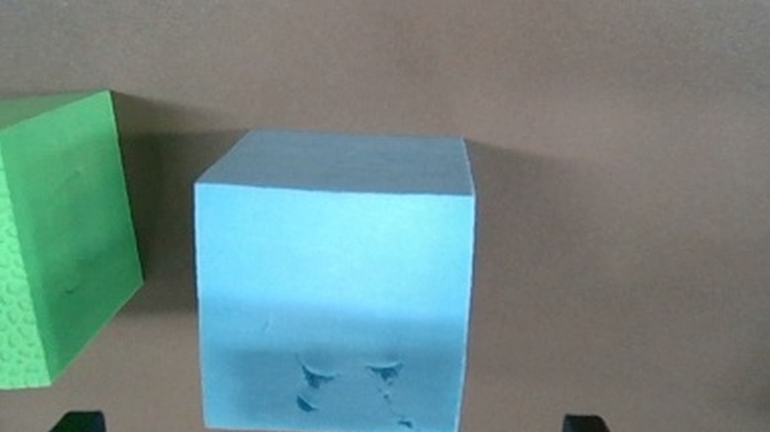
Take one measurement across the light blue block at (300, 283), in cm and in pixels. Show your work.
Real size ≈ 6.1 cm
Edges: (196, 279), (471, 292)
Apparent size = √((471 − 196)² + (292 − 279)²) = 275 px
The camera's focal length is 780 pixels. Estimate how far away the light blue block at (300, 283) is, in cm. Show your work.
Distance = focal length × real size ÷ apparent size = 780 × 6.1 ÷ 275 = 17.3 cm
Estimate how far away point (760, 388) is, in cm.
23.7
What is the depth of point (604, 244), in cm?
22.8
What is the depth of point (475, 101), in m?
0.22
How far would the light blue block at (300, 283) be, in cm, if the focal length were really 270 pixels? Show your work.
Distance = focal length × real size ÷ apparent size = 270 × 6.1 ÷ 275 = 6.0 cm
